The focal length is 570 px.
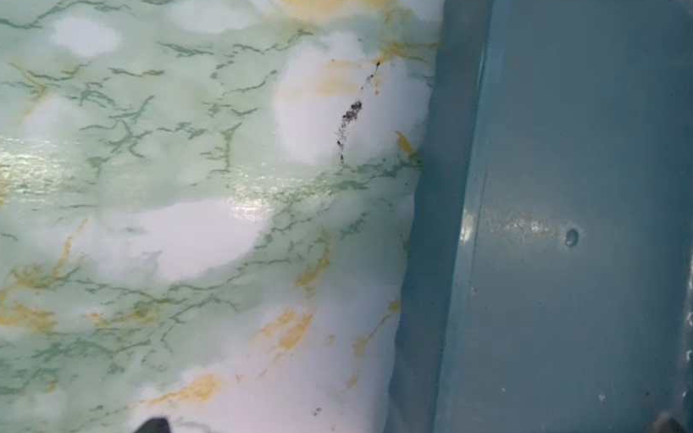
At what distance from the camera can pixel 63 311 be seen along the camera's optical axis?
0.18 metres

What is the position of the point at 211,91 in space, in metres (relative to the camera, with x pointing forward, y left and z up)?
(0.185, 0.042, 0.039)

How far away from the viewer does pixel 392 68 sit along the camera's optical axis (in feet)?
0.65

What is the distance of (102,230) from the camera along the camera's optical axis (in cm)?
18.3

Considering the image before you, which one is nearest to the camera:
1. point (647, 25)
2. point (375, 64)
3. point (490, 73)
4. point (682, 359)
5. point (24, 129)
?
point (490, 73)

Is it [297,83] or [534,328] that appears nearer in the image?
[297,83]

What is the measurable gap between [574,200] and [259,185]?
123 mm

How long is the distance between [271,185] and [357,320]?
0.05 metres

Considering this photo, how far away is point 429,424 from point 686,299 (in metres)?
0.16

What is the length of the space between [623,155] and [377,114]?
107mm

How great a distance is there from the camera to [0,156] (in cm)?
17.3

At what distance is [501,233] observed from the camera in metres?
0.21

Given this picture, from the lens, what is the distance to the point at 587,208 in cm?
22.3

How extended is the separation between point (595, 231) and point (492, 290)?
1.97 inches

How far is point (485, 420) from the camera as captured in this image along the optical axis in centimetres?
22.3

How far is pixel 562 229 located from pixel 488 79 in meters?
0.10

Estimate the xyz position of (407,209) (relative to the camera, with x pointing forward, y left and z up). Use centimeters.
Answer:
(20.8, -2.4, 0.4)

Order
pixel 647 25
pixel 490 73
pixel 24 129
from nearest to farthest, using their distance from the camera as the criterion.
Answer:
1. pixel 490 73
2. pixel 24 129
3. pixel 647 25

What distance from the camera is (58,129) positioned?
17.6 centimetres

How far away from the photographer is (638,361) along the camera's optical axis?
0.783 feet

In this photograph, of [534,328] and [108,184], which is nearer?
[108,184]

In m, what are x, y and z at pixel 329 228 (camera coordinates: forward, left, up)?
(0.201, 0.004, -0.002)
